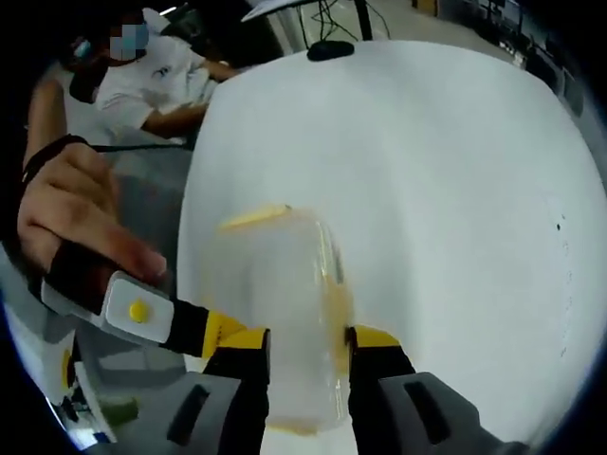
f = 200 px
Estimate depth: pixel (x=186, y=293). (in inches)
9.5in

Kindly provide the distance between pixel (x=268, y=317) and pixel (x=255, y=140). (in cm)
24.2cm

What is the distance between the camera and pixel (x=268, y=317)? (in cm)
20.1cm

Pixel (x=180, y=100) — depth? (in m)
0.519m

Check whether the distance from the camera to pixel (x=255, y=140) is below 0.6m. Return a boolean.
true

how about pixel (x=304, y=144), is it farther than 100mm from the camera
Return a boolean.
true

